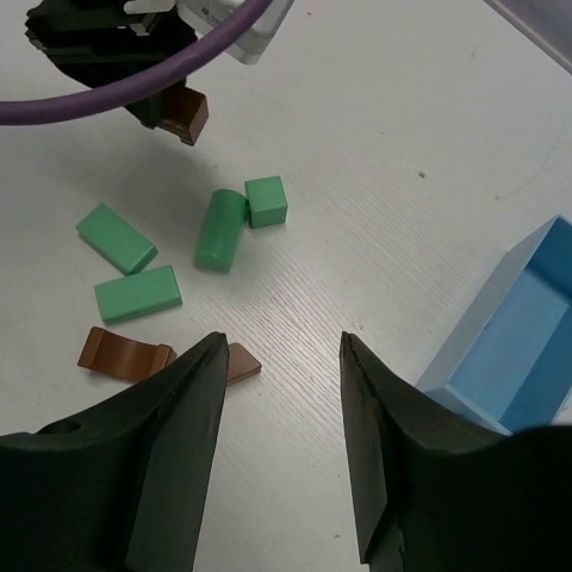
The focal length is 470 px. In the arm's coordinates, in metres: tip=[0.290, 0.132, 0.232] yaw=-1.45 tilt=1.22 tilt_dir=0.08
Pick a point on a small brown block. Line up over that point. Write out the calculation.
Small brown block: pixel (241, 361)
Where the gripper would land: (262, 408)
Error right in the image ≈ -0.017 m
Error up in the image ≈ 0.029 m
Image right, in the arm's axes = (cos(yaw), sin(yaw)) = (cos(-1.45), sin(-1.45)) = (0.121, -0.993)
Image up, in the arm's axes = (-sin(yaw), cos(yaw)) = (0.993, 0.121)
Move = error right × image right + error up × image up = -0.017 × (0.121, -0.993) + 0.029 × (0.993, 0.121) = (0.027, 0.020) m
Target = tip + move = (0.290, 0.132) + (0.027, 0.020) = (0.317, 0.152) m
Length of the move = √(0.027² + 0.020²) = 0.034 m
Lined up before moving (within 0.02 m)? 0.034 ≥ 0.02, so no
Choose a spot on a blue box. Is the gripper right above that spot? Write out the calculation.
Blue box: pixel (541, 323)
Where the gripper would land: (262, 408)
Error right in the image ≈ 0.237 m
Error up in the image ≈ 0.075 m
Image right, in the arm's axes = (cos(yaw), sin(yaw)) = (cos(-1.45), sin(-1.45)) = (0.121, -0.993)
Image up, in the arm's axes = (-sin(yaw), cos(yaw)) = (0.993, 0.121)
Move = error right × image right + error up × image up = 0.237 × (0.121, -0.993) + 0.075 × (0.993, 0.121) = (0.103, -0.226) m
Target = tip + move = (0.290, 0.132) + (0.103, -0.226) = (0.393, -0.094) m
Length of the move = √(0.103² + (-0.226)²) = 0.248 m
Lined up (within 0.02 m)? 0.248 ≥ 0.02, so no
